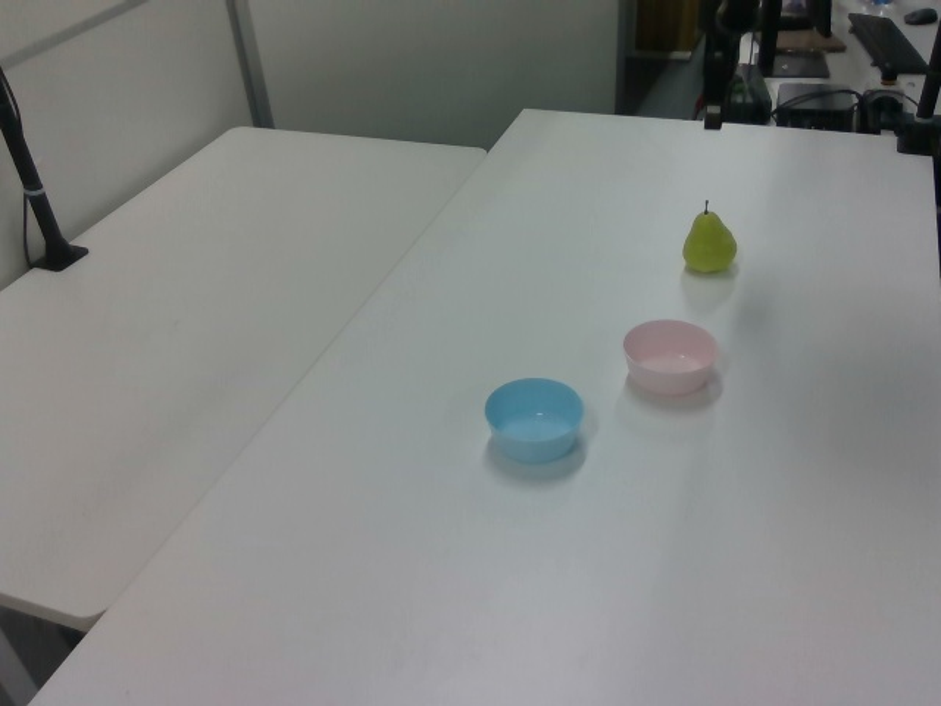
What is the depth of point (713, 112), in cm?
113.1
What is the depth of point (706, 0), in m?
1.078
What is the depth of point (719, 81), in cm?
109.0
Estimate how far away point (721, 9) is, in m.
1.072
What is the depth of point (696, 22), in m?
1.109
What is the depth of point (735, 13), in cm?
107.2
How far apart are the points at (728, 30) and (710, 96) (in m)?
0.079
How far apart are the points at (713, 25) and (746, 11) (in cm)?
4.0
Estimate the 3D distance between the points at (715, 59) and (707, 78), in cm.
2.4
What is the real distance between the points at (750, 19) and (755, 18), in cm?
1.1
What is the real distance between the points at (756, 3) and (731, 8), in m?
0.038
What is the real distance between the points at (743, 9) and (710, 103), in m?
0.114
